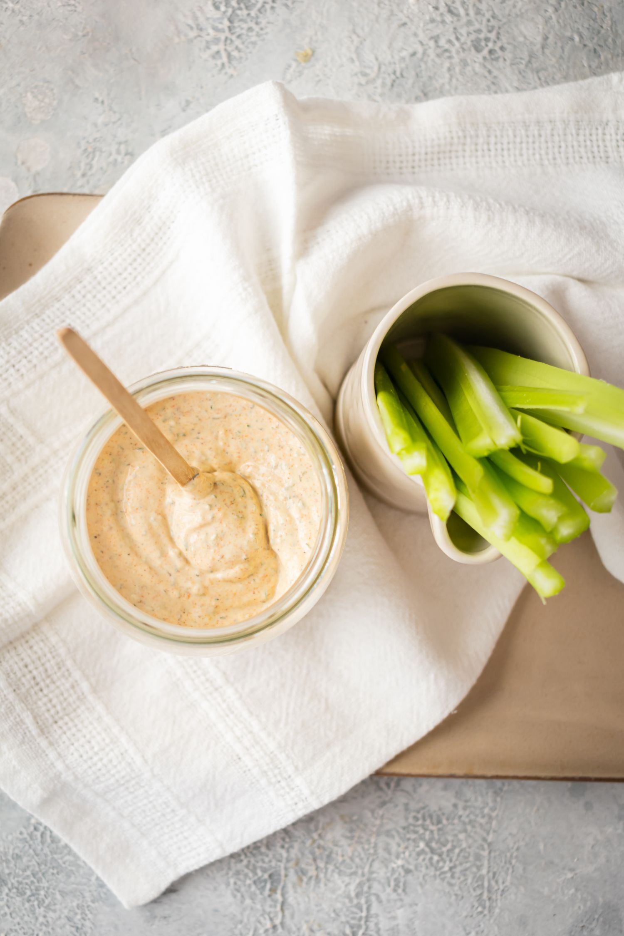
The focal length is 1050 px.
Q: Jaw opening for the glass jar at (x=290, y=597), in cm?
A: 10.7
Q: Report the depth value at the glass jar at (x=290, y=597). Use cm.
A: 38.9
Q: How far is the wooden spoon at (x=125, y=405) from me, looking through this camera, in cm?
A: 34.4
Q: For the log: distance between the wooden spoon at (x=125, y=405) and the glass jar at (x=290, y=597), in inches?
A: 3.8
